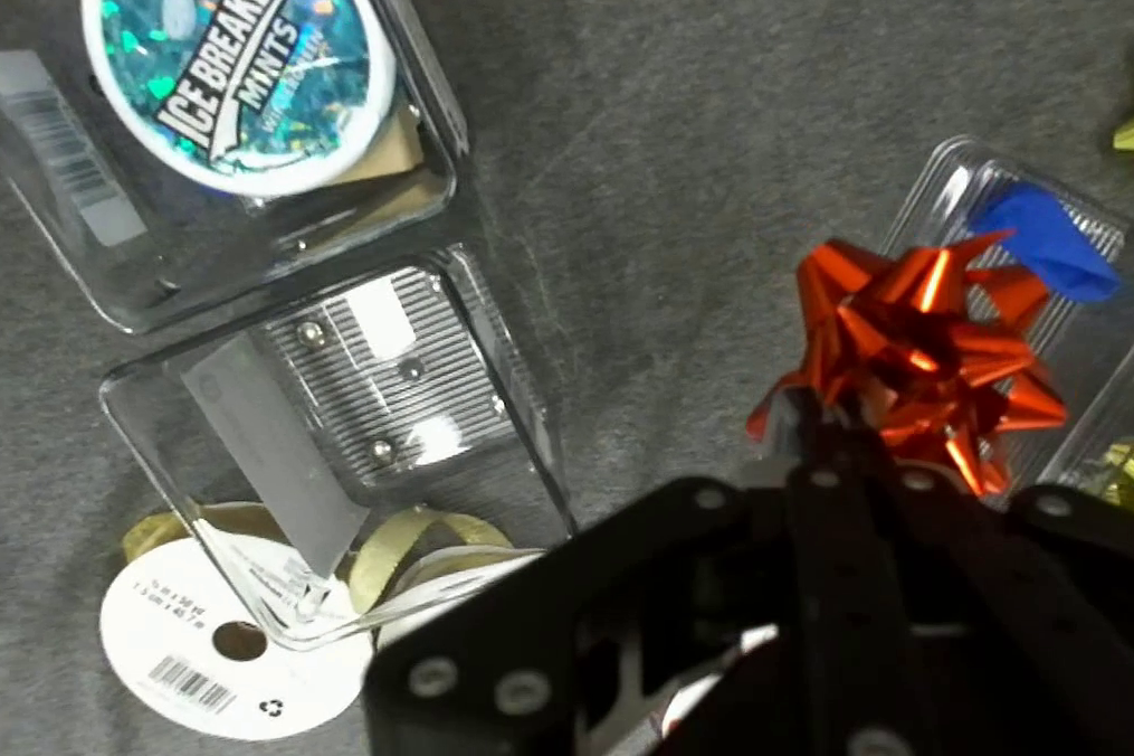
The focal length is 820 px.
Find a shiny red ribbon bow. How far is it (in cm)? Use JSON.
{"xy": [926, 342], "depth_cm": 15.9}
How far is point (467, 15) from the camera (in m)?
0.259
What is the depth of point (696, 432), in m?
0.320
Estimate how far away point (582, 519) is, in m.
0.330
